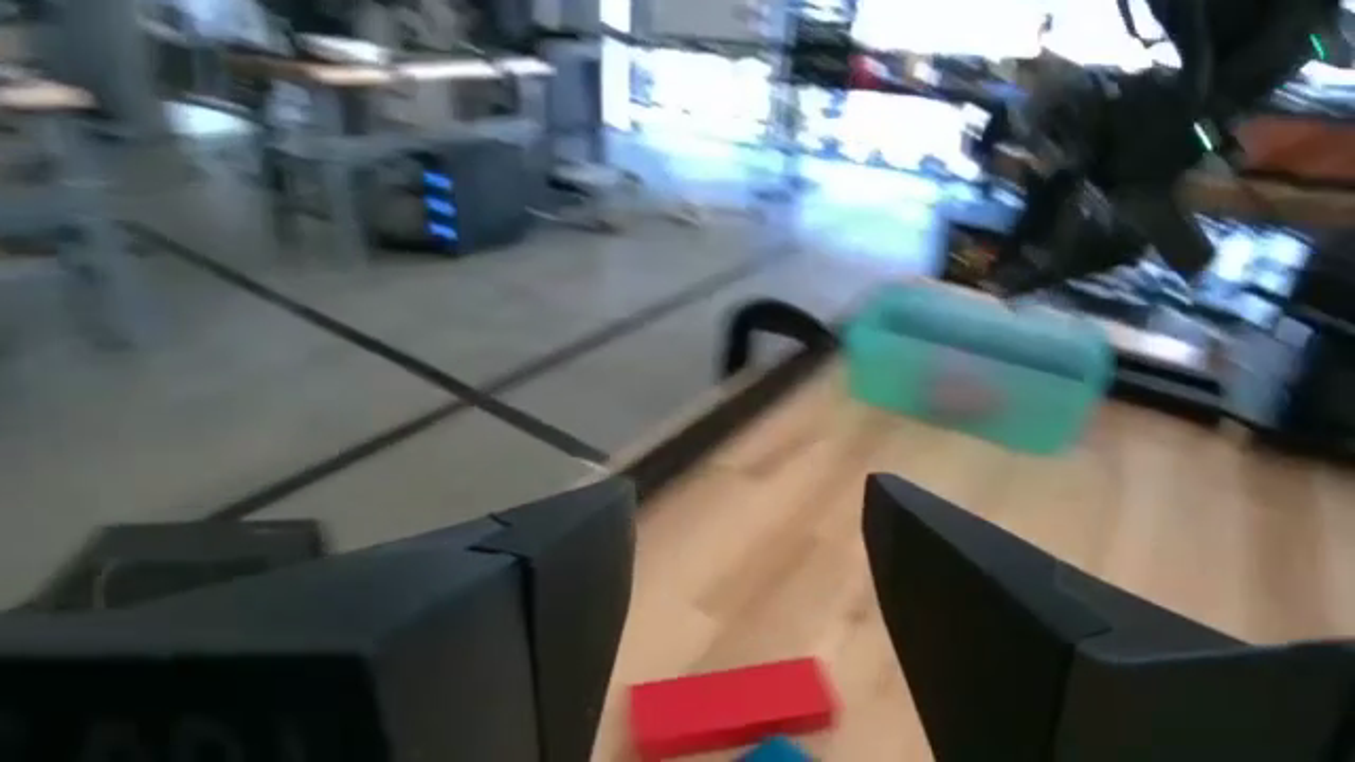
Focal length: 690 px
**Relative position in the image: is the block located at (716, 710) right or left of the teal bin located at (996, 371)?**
left

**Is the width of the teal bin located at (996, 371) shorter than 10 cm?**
no

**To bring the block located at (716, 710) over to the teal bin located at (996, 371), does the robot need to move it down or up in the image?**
up

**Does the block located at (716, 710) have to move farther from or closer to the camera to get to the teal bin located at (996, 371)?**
farther

